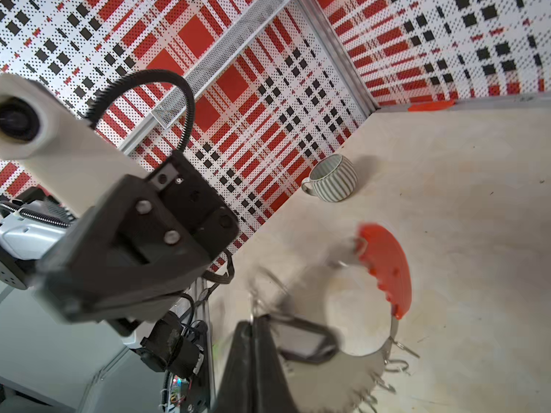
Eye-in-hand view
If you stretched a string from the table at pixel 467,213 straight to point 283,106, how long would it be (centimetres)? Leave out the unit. 53.3
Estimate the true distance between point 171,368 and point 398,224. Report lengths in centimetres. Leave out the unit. 49.5
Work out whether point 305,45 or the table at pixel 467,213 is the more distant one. point 305,45
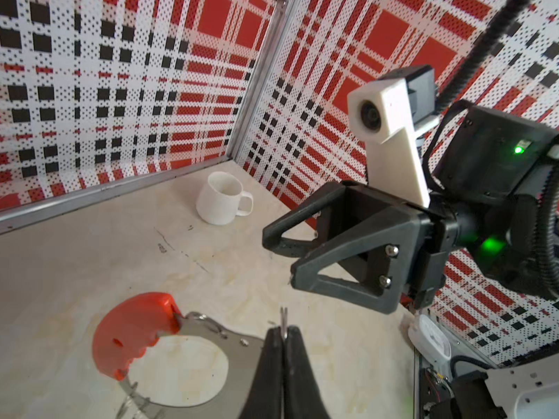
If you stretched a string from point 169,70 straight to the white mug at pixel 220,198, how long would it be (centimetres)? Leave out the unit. 26.3
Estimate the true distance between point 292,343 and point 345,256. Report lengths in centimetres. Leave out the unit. 7.0
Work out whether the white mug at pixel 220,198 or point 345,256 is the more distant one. white mug at pixel 220,198
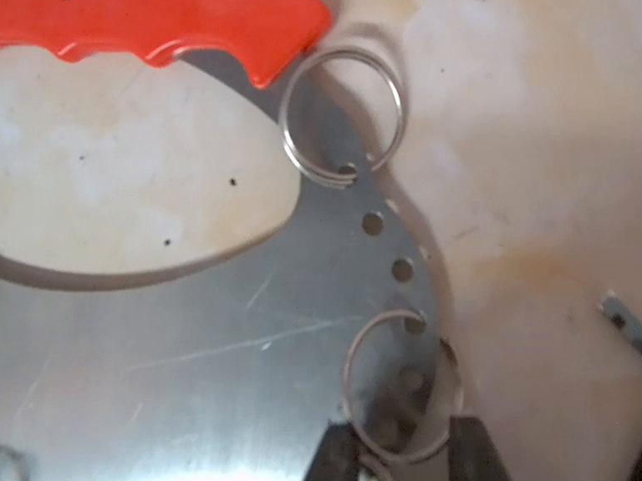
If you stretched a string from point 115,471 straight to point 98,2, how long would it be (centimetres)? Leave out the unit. 9.1
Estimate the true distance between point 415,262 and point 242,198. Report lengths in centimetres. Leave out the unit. 3.8
